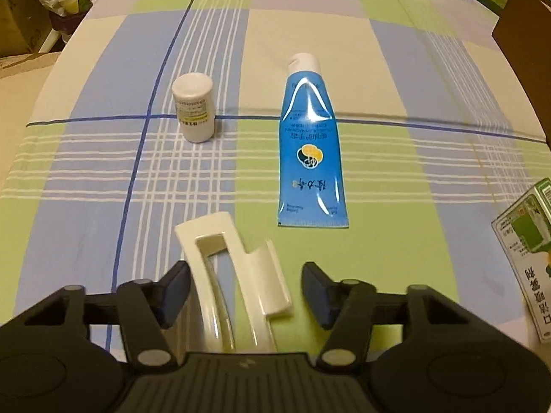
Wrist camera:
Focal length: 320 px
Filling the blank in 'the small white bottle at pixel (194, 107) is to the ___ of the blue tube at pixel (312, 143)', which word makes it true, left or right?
Left
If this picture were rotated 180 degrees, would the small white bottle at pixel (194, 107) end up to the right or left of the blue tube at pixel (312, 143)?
Right
